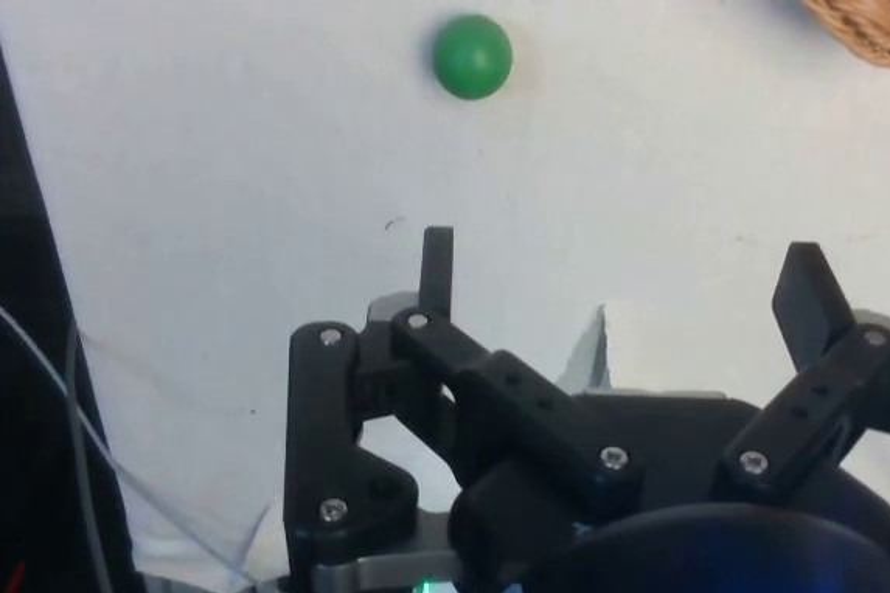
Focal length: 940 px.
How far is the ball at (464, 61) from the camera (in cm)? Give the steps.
Real span ≈ 4.3 cm
Edge pixels: (441, 85), (500, 26)
Span in the image = √((500 − 441)² + (85 − 26)²) = 83 px
Depth = focal length × real span ÷ span in the image = 940 × 4.3 ÷ 83 = 48.7 cm
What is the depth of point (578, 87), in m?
0.55
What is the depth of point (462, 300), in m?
0.65
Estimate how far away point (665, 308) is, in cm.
64.9
